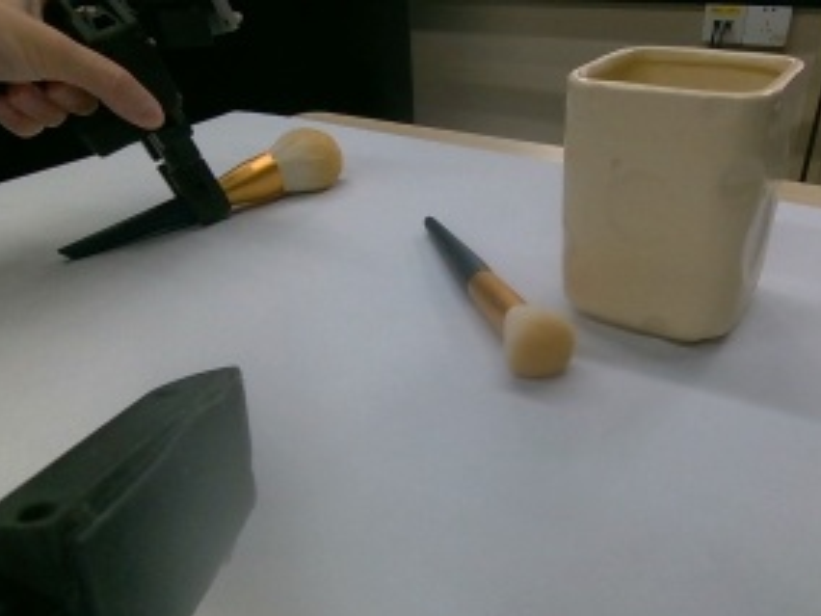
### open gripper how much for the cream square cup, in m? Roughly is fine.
Roughly 0.08 m

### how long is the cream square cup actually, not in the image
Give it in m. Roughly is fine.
Roughly 0.13 m

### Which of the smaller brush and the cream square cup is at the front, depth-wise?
The cream square cup

